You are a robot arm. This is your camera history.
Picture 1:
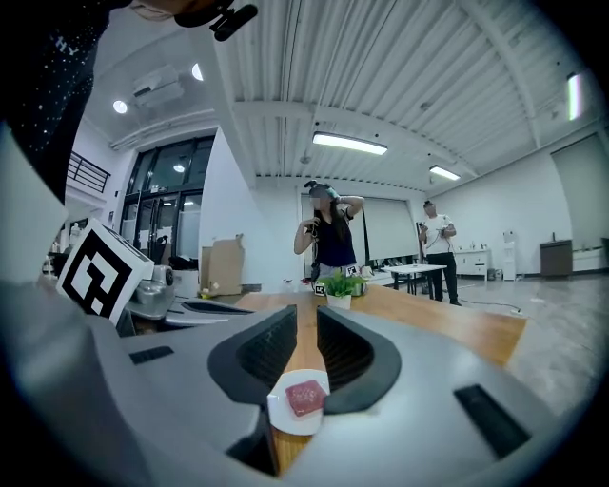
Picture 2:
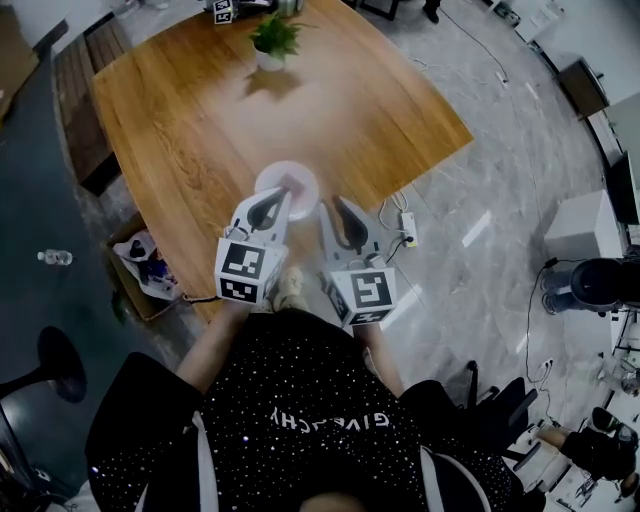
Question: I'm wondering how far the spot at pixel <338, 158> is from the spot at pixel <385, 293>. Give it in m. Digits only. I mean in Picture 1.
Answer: 2.81

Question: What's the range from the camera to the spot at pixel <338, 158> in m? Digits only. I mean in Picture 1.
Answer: 2.73

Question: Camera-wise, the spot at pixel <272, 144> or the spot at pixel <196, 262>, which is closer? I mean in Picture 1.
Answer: spot at pixel <272, 144>

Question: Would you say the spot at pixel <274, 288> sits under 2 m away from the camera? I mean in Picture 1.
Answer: No.

